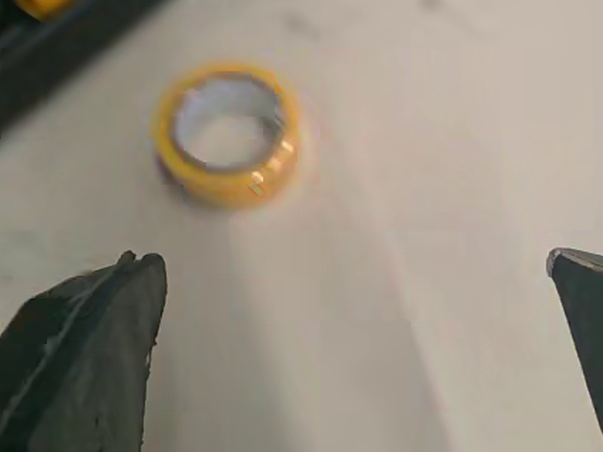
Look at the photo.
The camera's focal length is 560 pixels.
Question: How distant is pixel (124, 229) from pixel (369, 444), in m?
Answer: 0.098

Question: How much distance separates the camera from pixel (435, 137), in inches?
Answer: 7.3

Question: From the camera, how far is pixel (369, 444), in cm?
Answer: 15.2

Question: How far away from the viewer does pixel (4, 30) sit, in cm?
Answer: 19.5

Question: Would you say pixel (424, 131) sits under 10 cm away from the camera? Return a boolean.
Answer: false

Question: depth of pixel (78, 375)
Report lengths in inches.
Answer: 2.5

